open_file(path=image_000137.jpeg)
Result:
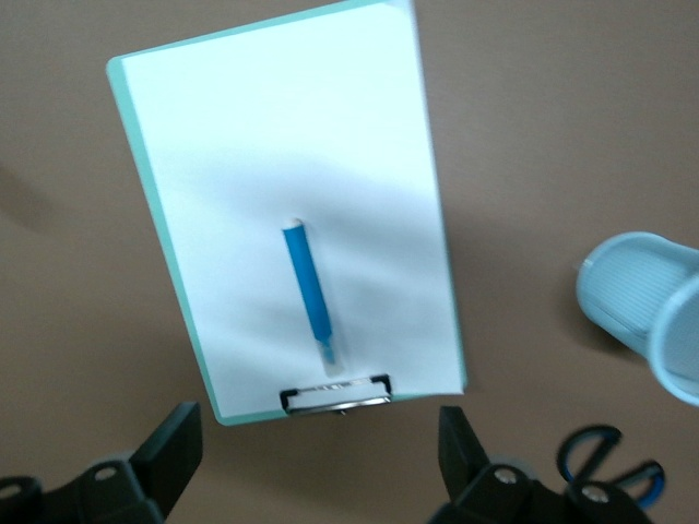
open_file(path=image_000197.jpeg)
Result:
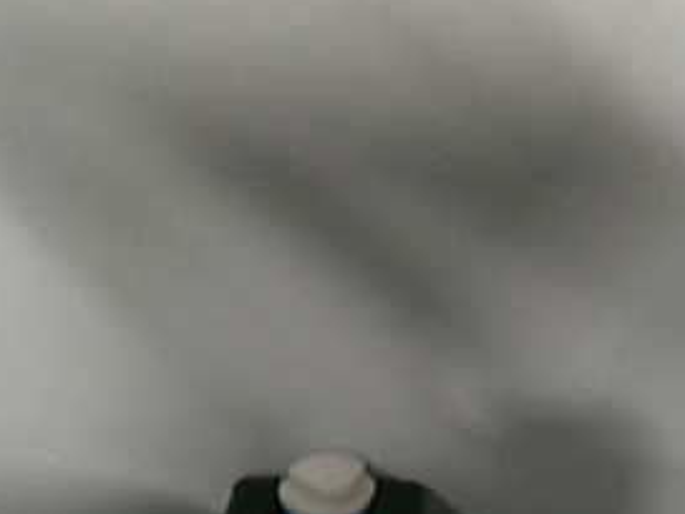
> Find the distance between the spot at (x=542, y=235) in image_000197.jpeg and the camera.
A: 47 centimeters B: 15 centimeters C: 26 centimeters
B: 15 centimeters
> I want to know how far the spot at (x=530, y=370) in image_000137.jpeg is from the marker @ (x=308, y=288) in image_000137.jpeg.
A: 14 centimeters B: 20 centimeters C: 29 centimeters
B: 20 centimeters
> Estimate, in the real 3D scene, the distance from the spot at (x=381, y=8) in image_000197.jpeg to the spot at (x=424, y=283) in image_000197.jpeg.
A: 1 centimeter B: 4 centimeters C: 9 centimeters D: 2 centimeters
B: 4 centimeters
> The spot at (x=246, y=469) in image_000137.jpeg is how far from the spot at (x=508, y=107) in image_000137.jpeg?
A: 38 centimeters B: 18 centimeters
A: 38 centimeters
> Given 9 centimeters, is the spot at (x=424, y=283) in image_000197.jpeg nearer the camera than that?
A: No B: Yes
A: No
